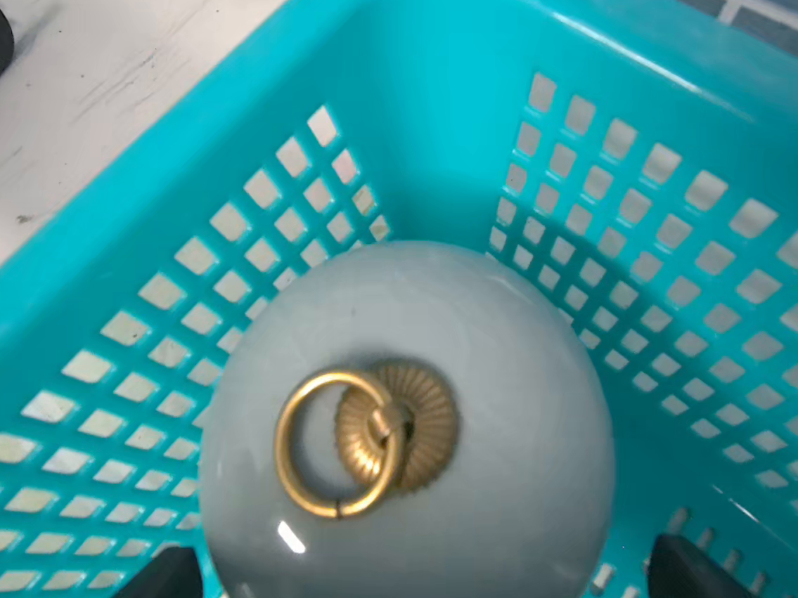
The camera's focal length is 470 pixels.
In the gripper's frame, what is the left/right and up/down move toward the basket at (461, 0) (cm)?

Move 1.1 cm right and 9.4 cm up.

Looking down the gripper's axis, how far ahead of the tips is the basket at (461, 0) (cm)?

About 6.3 cm.

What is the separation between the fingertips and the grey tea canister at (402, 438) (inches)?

I'd put it at 1.3 in.

